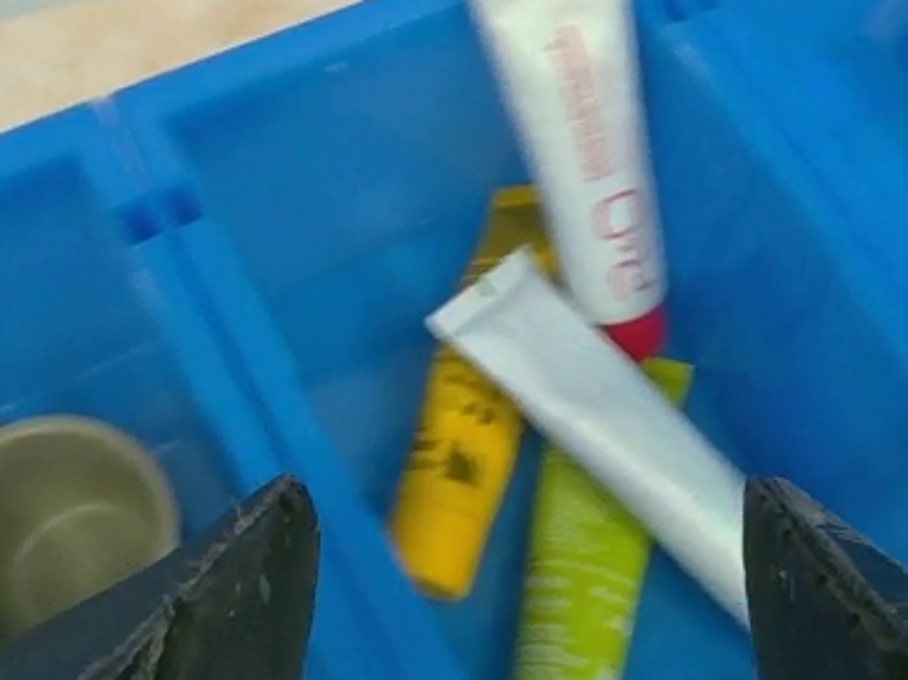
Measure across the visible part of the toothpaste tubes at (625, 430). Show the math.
True size ≈ 3.4 cm
Endpoints: (588, 471), (662, 393)
Size in pixels = √((662 - 588)² + (471 - 393)²) = 108 px
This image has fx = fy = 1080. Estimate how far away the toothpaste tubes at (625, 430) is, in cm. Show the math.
Distance from the camera = focal length × true size / size in pixels = 1080 × 3.4 / 108 = 34.0 cm
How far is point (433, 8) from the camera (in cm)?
28.4
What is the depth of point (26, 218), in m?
0.269
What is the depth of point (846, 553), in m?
0.114
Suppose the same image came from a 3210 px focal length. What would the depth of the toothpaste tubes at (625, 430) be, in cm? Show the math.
Distance from the camera = focal length × true size / size in pixels = 3210 × 3.4 / 108 = 101.1 cm
